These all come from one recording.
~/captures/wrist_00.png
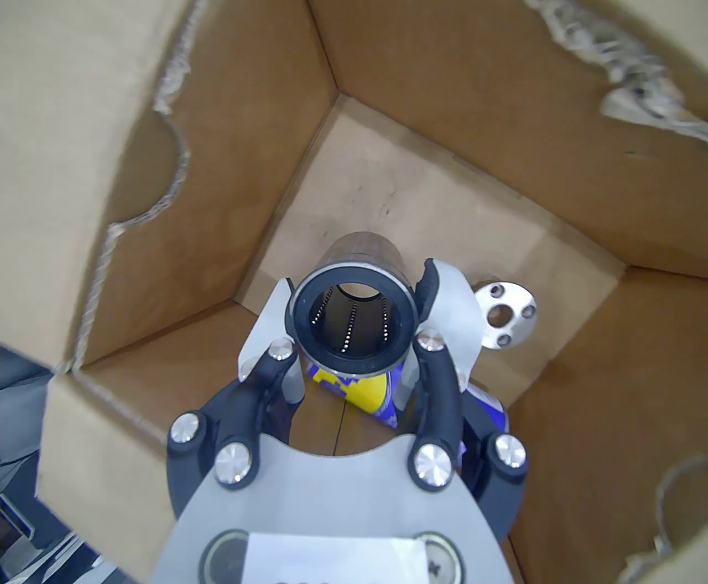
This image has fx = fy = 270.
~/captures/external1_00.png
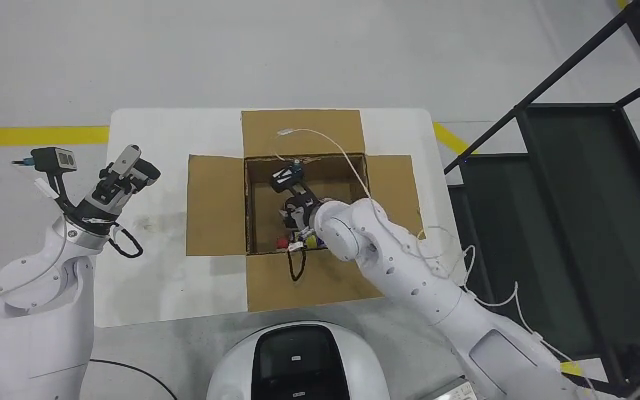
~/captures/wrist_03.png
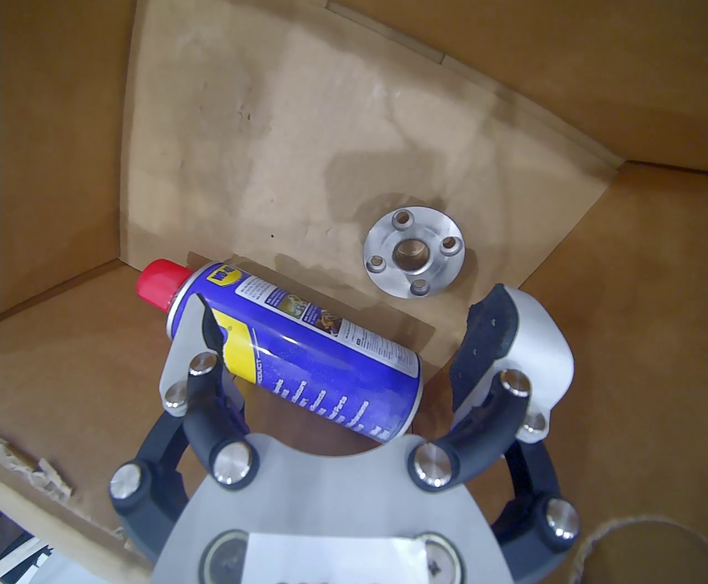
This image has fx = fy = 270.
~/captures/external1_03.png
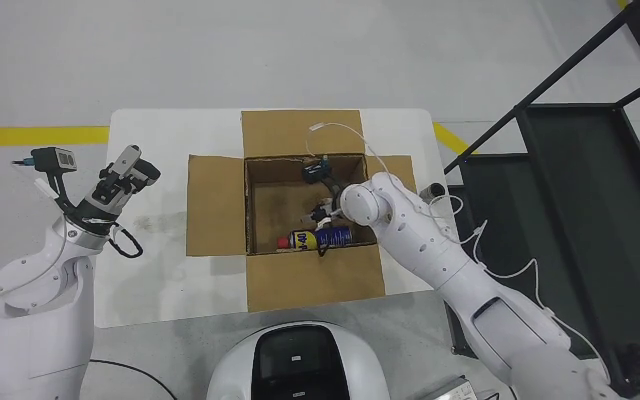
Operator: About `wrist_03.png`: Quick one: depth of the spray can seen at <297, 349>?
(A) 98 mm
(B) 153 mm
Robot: (B) 153 mm
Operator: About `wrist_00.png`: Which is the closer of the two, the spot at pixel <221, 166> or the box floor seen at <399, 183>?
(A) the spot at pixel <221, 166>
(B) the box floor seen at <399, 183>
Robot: (A) the spot at pixel <221, 166>
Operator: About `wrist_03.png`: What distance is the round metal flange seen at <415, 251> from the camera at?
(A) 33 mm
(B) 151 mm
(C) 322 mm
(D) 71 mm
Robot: (B) 151 mm
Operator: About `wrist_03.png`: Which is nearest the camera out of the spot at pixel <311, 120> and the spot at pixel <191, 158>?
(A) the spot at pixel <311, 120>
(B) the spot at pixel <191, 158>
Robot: (A) the spot at pixel <311, 120>
